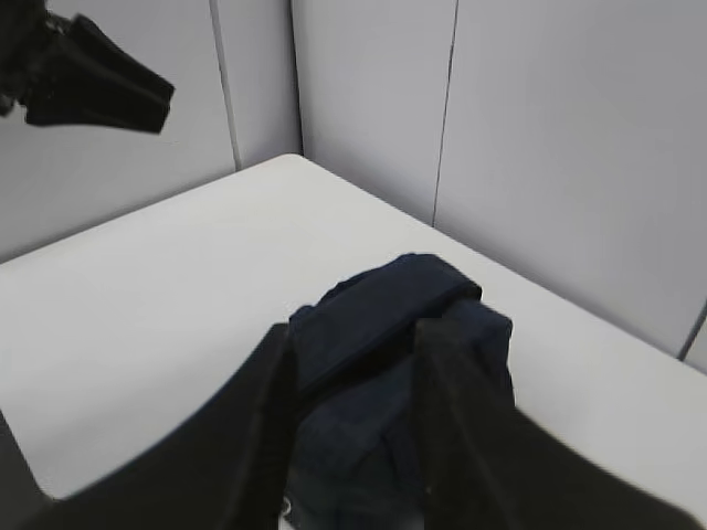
the dark navy lunch bag located at (386, 331) left-right offset - Right: 2.9cm
